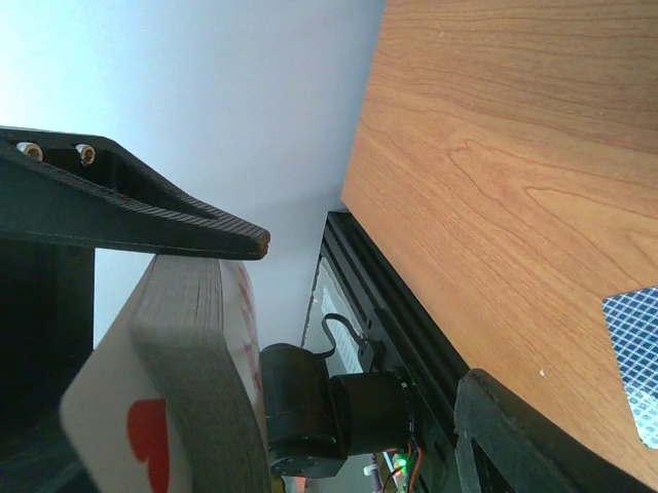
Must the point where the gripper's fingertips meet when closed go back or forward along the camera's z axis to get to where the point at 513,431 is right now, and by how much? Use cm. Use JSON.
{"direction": "back", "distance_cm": 3.2}

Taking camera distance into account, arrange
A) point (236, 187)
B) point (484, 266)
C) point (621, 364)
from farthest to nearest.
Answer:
point (236, 187)
point (484, 266)
point (621, 364)

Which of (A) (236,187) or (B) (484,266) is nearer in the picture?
(B) (484,266)

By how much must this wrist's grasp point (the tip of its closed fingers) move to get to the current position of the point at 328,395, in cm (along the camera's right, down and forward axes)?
(-0.2, 8.0, 20.9)

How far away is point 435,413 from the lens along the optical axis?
0.962ft

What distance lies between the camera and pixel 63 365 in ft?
0.471

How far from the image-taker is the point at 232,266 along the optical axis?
109 millimetres

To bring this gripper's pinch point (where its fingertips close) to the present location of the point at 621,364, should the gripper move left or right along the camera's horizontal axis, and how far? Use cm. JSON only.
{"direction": "right", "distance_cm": 12.7}

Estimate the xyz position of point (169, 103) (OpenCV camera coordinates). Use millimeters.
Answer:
(-182, -162, 454)

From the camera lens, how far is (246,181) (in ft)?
1.717

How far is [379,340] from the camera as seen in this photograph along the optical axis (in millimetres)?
385

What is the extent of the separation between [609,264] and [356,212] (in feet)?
0.998

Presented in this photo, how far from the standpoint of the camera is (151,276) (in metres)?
0.082

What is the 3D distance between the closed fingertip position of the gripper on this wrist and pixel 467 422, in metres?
0.030

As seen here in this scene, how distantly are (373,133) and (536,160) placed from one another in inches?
9.07

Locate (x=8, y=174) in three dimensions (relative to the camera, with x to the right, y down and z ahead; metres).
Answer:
(-0.070, -0.016, 0.087)

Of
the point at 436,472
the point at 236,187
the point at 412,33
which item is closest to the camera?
the point at 436,472

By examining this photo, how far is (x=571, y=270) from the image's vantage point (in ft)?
0.661

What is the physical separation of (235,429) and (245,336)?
0.058 feet

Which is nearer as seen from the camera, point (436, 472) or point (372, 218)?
point (436, 472)

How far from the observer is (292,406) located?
0.910ft

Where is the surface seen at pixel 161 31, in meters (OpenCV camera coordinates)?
(-0.176, -0.225, 0.418)

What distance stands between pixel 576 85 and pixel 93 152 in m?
0.220

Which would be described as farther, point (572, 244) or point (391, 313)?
point (391, 313)

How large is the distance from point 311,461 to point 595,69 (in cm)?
28.6

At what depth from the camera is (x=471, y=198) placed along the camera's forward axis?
0.277 metres
